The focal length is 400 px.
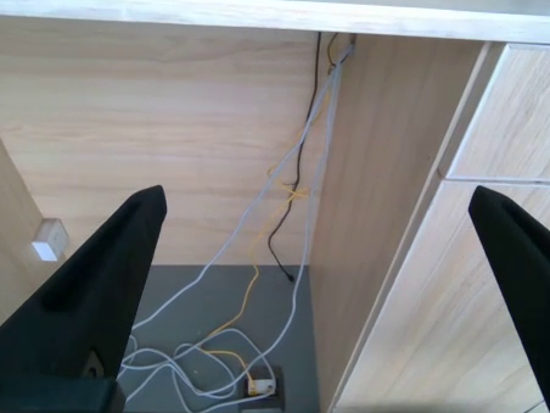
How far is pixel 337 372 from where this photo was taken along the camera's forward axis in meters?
0.78

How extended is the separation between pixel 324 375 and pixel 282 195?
45.0cm

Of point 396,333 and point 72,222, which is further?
point 72,222

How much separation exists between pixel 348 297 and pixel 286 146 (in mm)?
388

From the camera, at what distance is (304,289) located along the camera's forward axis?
117.5 centimetres

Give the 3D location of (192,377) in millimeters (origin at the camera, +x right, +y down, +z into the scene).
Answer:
(-210, 439, 1023)

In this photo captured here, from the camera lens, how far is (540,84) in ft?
1.02

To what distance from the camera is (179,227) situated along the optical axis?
1124 mm

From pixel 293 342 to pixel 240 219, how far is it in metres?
0.36

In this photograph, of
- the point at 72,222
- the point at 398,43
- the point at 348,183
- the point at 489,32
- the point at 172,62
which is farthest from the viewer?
the point at 72,222

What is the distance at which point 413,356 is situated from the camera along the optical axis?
2.108ft

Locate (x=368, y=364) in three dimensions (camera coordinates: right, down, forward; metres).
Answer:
(0.156, 0.266, 0.657)

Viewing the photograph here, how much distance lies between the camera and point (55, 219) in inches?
43.16

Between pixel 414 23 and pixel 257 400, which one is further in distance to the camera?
pixel 257 400

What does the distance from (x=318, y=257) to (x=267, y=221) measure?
175 millimetres

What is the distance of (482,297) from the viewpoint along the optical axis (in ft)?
1.75

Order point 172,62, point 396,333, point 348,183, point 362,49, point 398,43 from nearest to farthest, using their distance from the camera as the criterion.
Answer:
point 398,43, point 396,333, point 362,49, point 348,183, point 172,62

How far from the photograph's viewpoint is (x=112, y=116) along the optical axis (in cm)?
88.3

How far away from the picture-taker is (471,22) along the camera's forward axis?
27.7cm

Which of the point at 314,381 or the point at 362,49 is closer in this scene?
the point at 362,49

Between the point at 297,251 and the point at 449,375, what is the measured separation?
57.4 centimetres

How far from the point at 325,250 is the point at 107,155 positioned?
55.7 centimetres

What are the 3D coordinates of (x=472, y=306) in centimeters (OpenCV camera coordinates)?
(27.8, 14.1, 54.8)
